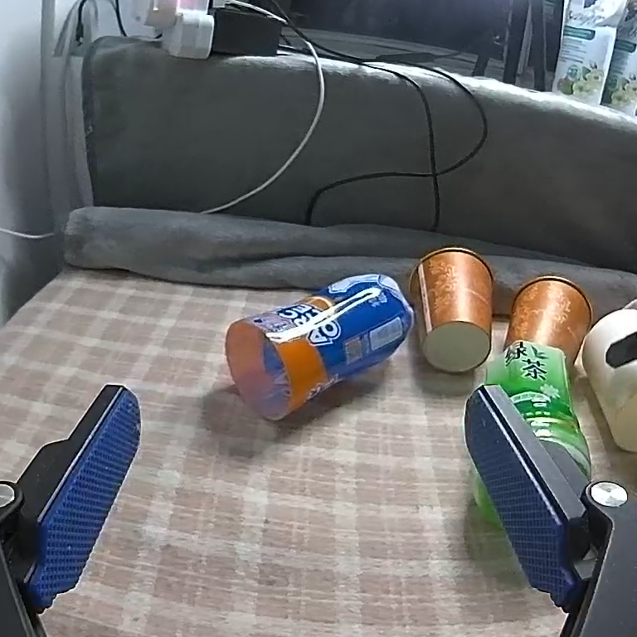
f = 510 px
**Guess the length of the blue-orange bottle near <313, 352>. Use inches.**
5.2 inches

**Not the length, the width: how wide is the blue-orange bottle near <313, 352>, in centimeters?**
5.9 centimeters

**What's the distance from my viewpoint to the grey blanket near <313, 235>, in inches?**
18.2 inches

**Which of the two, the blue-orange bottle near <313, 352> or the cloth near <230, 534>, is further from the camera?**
The blue-orange bottle

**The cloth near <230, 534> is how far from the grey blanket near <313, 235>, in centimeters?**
28.5 centimeters

